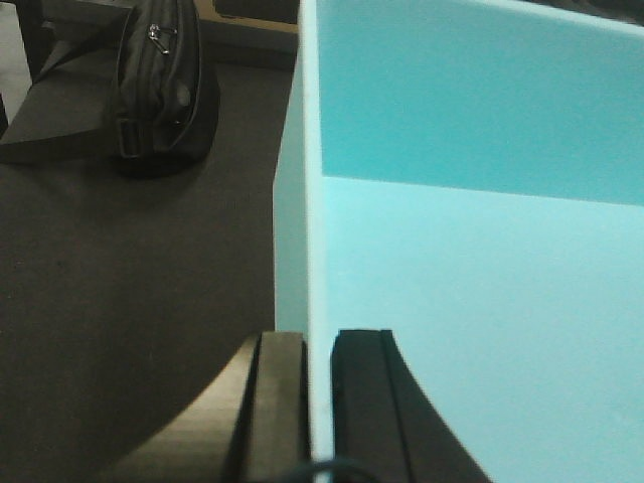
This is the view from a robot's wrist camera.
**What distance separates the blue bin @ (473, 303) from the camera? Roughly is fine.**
approx. 0.24 metres

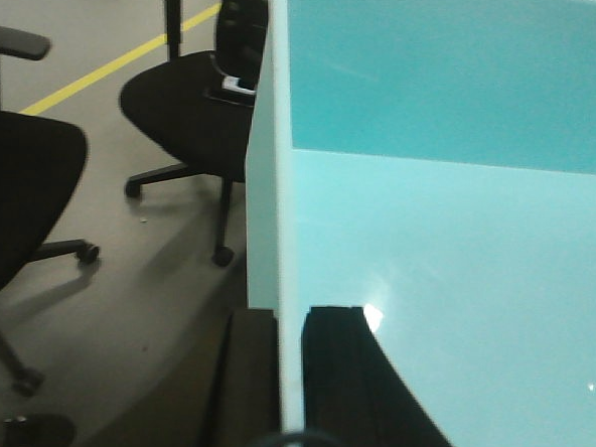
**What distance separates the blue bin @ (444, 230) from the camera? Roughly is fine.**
approx. 0.24 metres

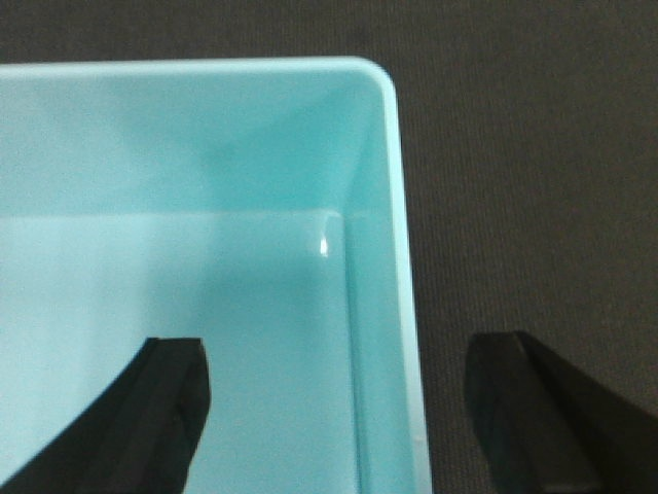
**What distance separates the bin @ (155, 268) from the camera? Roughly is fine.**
approx. 0.24 metres

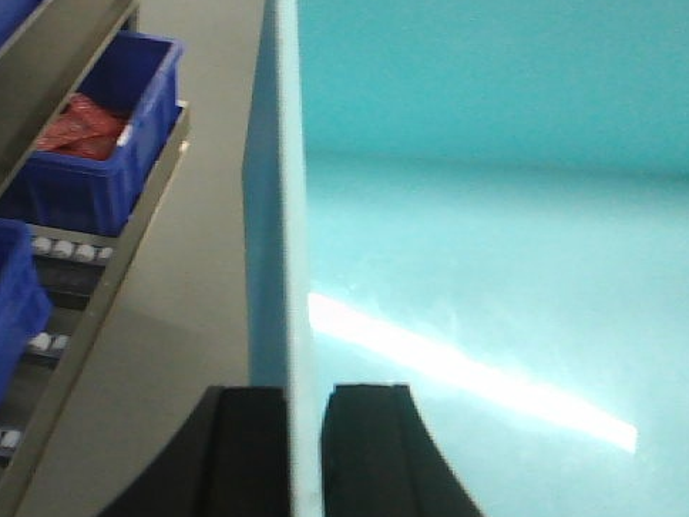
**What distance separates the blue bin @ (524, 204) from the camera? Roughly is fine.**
approx. 0.26 metres

